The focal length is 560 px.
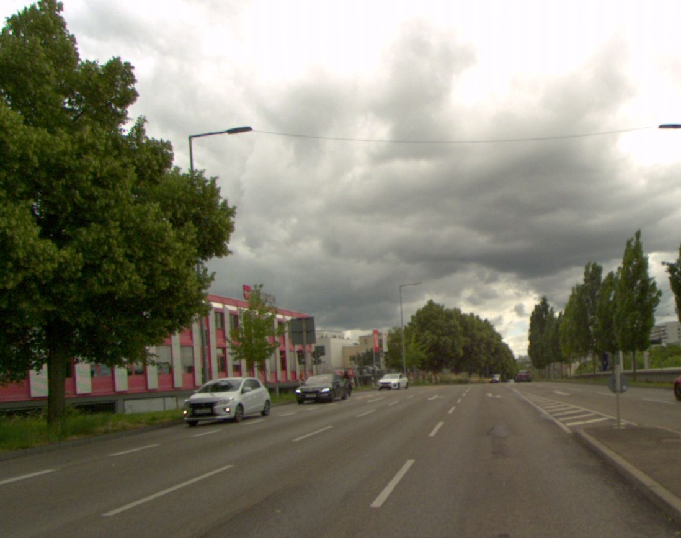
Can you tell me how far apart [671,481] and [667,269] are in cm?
2164

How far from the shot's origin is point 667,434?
952 centimetres

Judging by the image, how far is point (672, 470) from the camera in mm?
6321

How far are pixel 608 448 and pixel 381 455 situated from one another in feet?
13.6

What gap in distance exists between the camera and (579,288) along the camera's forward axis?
49.9 meters

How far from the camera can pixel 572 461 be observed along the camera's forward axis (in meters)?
8.10

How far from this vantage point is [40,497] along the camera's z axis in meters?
8.88

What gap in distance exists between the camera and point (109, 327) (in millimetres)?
18855

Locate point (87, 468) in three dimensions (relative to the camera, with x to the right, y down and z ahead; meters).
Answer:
(-4.39, 3.69, 11.27)

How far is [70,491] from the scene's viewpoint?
29.8 ft

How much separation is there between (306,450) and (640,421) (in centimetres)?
829

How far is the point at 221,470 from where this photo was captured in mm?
9989

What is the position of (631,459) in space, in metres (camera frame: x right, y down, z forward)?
(4.25, 2.73, 7.25)

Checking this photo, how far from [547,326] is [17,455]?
61.7m

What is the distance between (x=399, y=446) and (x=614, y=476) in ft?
17.3

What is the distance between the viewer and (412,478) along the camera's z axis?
793 centimetres

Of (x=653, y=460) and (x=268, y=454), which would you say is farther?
(x=268, y=454)

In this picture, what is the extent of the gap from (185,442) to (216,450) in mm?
2184

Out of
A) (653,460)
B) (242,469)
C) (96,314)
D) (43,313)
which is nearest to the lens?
(653,460)

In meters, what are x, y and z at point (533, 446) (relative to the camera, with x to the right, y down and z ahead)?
(3.70, 3.35, 9.99)

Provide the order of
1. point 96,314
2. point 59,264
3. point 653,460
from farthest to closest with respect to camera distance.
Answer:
point 96,314
point 59,264
point 653,460

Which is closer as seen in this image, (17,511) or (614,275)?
(17,511)

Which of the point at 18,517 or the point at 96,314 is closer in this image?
the point at 18,517
